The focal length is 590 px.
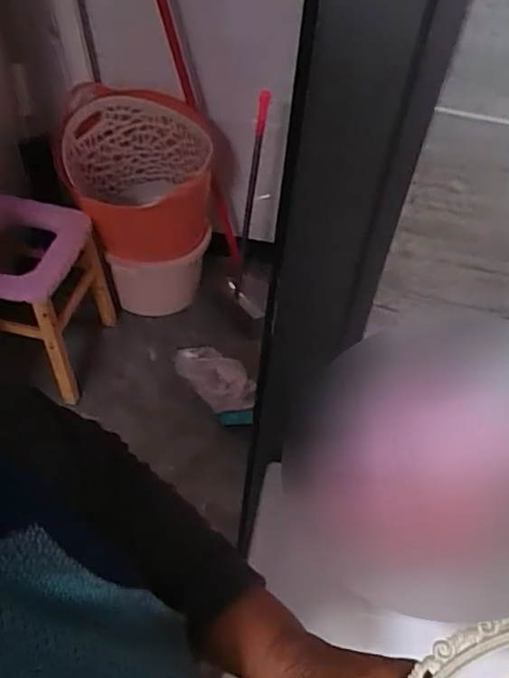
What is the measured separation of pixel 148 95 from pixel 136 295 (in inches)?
26.78

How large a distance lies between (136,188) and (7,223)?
61.2cm

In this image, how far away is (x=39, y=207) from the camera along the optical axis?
1.879 m

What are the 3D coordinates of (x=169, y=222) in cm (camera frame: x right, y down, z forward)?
(-27.8, -36.8, 199.5)

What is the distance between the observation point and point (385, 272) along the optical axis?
1.573 ft

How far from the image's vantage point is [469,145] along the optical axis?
1.298 ft

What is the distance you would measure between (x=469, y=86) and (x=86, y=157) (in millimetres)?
2183

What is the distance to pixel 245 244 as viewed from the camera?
263.2 centimetres

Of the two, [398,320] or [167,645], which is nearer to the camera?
[167,645]

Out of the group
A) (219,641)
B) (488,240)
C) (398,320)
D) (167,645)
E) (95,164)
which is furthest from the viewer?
(95,164)

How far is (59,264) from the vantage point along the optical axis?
6.295ft

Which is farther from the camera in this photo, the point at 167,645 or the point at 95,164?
the point at 95,164

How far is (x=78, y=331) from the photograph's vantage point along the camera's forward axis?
7.046ft

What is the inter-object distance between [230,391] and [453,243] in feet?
4.784

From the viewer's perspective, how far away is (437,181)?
1.369 ft

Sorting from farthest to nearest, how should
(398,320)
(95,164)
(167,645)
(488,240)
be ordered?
1. (95,164)
2. (398,320)
3. (488,240)
4. (167,645)

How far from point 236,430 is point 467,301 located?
1.305 metres

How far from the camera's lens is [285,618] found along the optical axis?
0.327 metres

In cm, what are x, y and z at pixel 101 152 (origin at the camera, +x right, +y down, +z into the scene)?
(-57.6, -68.7, 233.5)

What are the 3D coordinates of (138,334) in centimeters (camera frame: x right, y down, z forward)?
(-42.6, -0.9, 218.2)

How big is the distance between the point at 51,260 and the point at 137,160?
630 mm

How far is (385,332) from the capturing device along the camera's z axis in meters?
0.525
